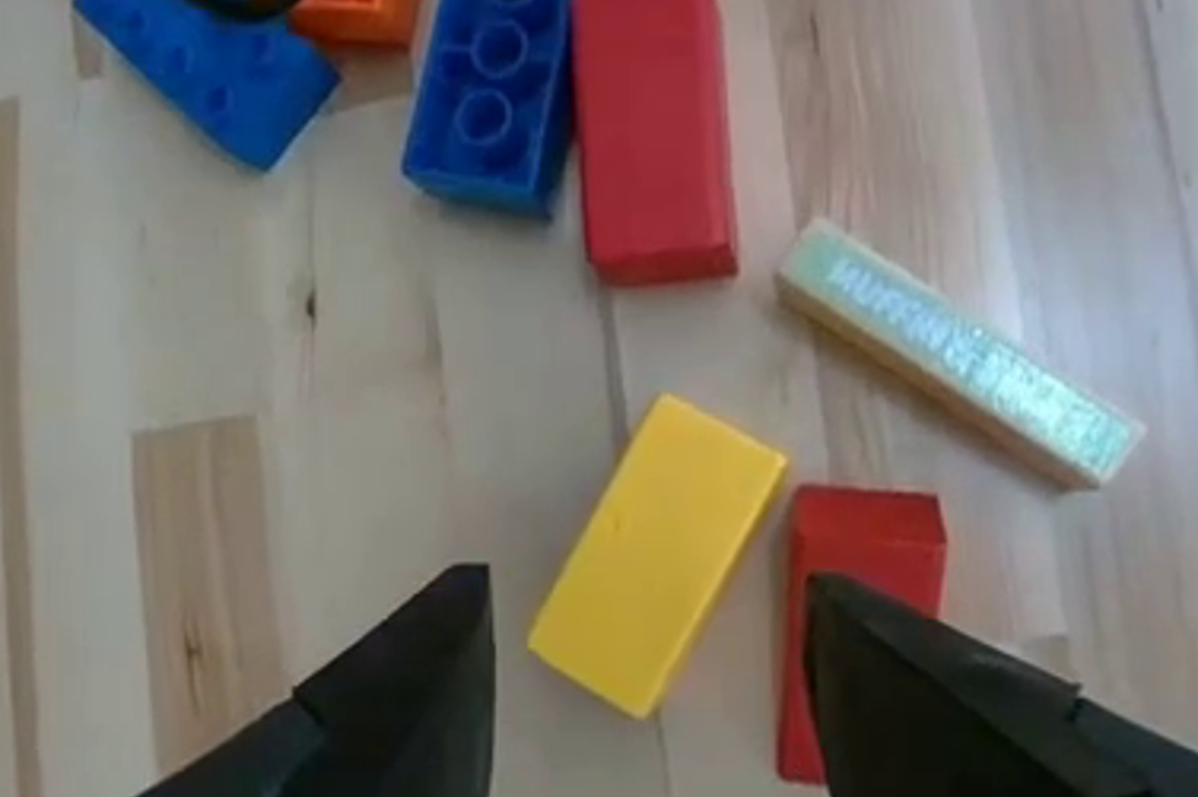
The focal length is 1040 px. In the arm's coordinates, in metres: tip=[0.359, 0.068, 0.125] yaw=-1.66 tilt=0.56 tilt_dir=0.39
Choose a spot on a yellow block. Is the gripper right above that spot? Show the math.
Yellow block: at (659, 554)
Where the gripper would land: (760, 589)
Offset right in the picture ≈ -0.017 m
Offset up in the picture ≈ 0.008 m
Picture right, in the arm's axes = (cos(yaw), sin(yaw)) = (cos(-1.66), sin(-1.66)) = (-0.089, -0.996)
Picture up, in the arm's axes = (-sin(yaw), cos(yaw)) = (0.996, -0.089)
Move = offset right · picture right + offset up · picture up = -0.017 · (-0.089, -0.996) + 0.008 · (0.996, -0.089) = (0.009, 0.016) m
New position = tip + move = (0.359, 0.068) + (0.009, 0.016) = (0.368, 0.084) m
Distance to move = √(0.009² + 0.016²) = 0.018 m
Lined up (within 0.02 m)? 0.018 < 0.02, so yes
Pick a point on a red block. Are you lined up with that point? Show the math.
Red block: at (869, 535)
Where the gripper would land: (760, 589)
Offset right in the picture ≈ 0.023 m
Offset up in the picture ≈ 0.011 m
Picture right, in the arm's axes = (cos(yaw), sin(yaw)) = (cos(-1.66), sin(-1.66)) = (-0.089, -0.996)
Picture up, in the arm's axes = (-sin(yaw), cos(yaw)) = (0.996, -0.089)
Move = offset right · picture right + offset up · picture up = 0.023 · (-0.089, -0.996) + 0.011 · (0.996, -0.089) = (0.009, -0.024) m
New position = tip + move = (0.359, 0.068) + (0.009, -0.024) = (0.368, 0.044) m
Distance to move = √(0.009² + (-0.024)²) = 0.026 m
Lined up (within 0.02 m)? 0.026 ≥ 0.02, so no
